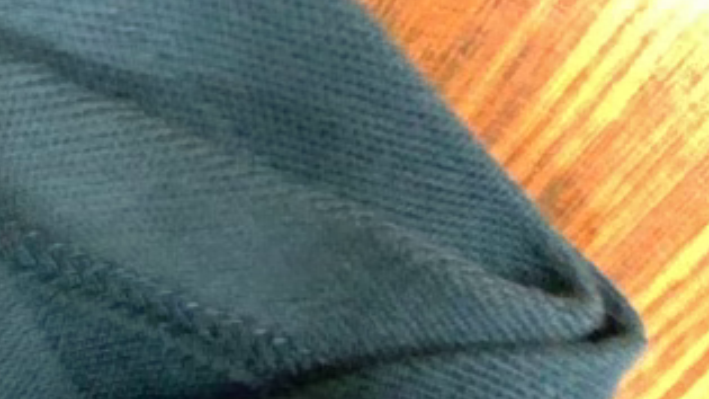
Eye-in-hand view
**In this picture, how far from the camera is pixel <476, 282>? Give it in centimeters. Digits only.**
7.9

**What's the distance to pixel <593, 215> from the camera position? Give it in centimeters. Digits only.**
8.3

**Length of the straight line joining pixel <593, 215> and pixel <160, 391>? Give it in centimeters. Digits only.**
5.1

**Tell me how far into the scene pixel <160, 391> sits, measured from the camera. Give it in centimeters. Digits only.**
7.9

**distance pixel <608, 138> and pixel <203, 334>
Give it in centimeters. Digits only.**
4.7

**From this vantage point, how far off is pixel <203, 334>? Give it in centimeters. Digits only.**
7.8

**Could you estimate how far pixel <608, 138> is from the camera? Give it in centimeters. Digits only.**
8.1

**Where along the depth axis is pixel <476, 158>, counting from the camera? Give it in centimeters. Digits only.**
7.8

